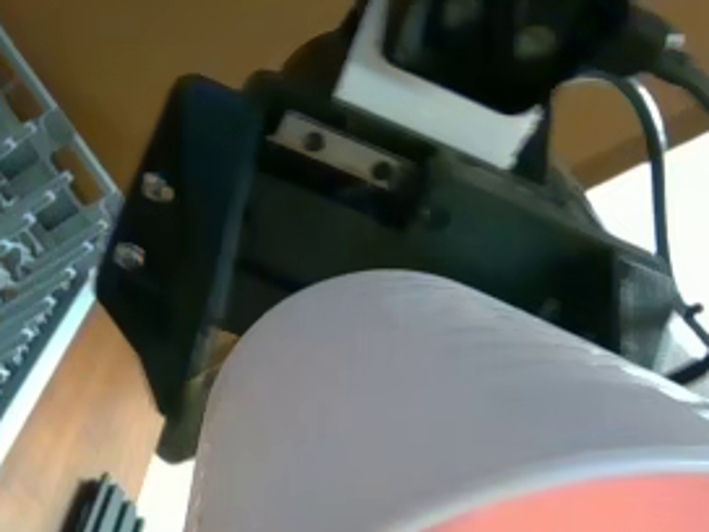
The distance between the camera and point [79, 254] comes out to 692 millimetres.
Seen from the camera, point [79, 387] lies at a depth of 747 millimetres.
The depth at point [577, 447] is 73 millimetres.
As far as I can tell, point [397, 176] is 235 millimetres from the camera.
In camera coordinates, point [314, 212] has a depth of 237 millimetres.
Measured from the camera, point [48, 397] is 690 millimetres away.
The distance from point [134, 517] to point [79, 254] is 232 millimetres.
